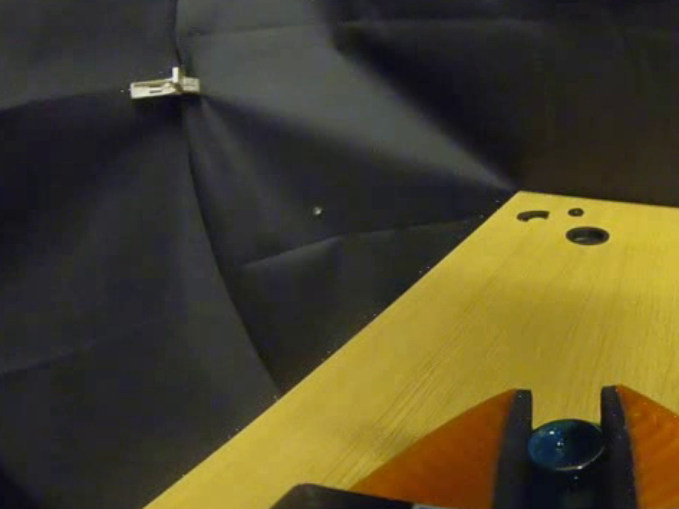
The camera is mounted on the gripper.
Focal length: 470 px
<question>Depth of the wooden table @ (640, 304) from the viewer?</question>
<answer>approx. 364 mm</answer>
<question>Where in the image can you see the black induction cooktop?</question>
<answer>no black induction cooktop visible</answer>
